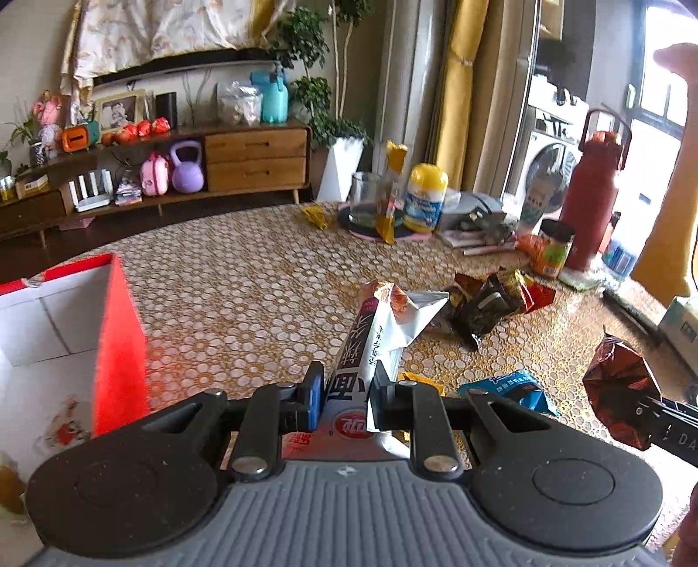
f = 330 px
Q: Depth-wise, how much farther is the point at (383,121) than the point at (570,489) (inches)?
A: 56.6 inches
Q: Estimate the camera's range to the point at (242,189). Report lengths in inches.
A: 57.3 inches
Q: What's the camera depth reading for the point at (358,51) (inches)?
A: 52.5 inches
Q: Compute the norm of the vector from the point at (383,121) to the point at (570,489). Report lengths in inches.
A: 66.7 inches
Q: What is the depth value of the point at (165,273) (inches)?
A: 15.0 inches
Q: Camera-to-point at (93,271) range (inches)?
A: 8.7 inches
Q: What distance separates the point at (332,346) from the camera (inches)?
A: 12.2 inches
